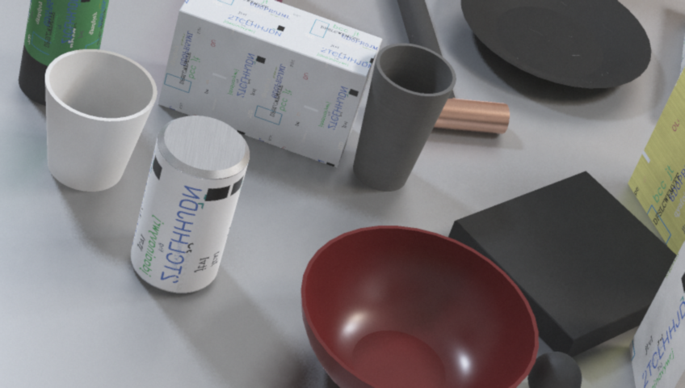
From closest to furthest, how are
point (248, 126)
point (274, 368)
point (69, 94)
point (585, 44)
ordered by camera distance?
point (274, 368) → point (69, 94) → point (248, 126) → point (585, 44)

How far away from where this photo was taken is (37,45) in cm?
131.7

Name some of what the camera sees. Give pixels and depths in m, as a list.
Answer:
- cup [96,93]: 1.304 m
- box [573,259]: 1.333 m

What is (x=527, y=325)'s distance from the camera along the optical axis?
47.80 inches

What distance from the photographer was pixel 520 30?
5.240 feet

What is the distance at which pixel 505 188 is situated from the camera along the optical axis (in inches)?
55.85

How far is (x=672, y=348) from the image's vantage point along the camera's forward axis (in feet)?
3.99

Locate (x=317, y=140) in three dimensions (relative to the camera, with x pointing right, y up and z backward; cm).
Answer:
(-2.1, 4.4, -137.0)

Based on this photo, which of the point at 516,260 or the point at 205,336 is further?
the point at 516,260

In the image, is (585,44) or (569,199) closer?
(569,199)

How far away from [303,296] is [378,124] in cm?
21.2

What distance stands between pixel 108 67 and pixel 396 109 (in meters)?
0.23

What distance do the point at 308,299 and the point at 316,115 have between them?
211mm

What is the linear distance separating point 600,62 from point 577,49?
0.03 meters

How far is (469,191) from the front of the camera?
4.607 ft

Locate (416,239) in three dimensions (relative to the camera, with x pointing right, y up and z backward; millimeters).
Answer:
(55, -34, -1256)

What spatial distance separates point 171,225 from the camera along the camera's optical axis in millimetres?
1184

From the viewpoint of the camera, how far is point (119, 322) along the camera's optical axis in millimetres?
1195
